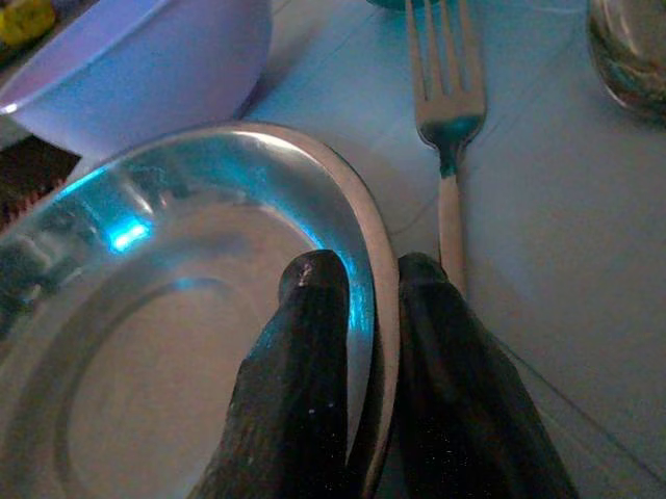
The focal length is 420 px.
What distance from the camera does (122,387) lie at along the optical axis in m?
0.14

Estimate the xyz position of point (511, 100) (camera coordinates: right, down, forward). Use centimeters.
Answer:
(5.7, -4.7, 13.6)

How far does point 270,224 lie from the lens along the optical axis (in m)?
0.15

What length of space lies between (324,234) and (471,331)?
68 millimetres

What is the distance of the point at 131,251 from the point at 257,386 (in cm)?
13.0

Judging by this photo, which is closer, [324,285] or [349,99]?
[324,285]

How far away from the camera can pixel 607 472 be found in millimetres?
77

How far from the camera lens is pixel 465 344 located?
0.07 metres

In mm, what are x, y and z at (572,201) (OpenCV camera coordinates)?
(62, -11, 108)

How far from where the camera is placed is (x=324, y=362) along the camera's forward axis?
6.4cm

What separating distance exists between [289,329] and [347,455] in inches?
0.88

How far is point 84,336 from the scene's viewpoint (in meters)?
0.16

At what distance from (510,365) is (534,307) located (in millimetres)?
39

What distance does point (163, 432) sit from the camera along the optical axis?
0.12m

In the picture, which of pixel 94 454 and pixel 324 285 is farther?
pixel 94 454

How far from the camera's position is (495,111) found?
13.6 cm

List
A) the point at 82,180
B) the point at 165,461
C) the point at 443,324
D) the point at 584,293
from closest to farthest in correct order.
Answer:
the point at 443,324 → the point at 584,293 → the point at 165,461 → the point at 82,180

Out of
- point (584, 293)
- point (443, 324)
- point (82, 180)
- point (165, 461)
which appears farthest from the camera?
point (82, 180)

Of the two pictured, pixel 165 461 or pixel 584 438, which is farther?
pixel 165 461

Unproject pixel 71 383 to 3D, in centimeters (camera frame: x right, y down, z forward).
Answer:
(-9.1, 4.8, 14.6)

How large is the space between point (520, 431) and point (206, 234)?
0.427ft

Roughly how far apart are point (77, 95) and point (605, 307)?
18.4cm

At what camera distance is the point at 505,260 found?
108 mm
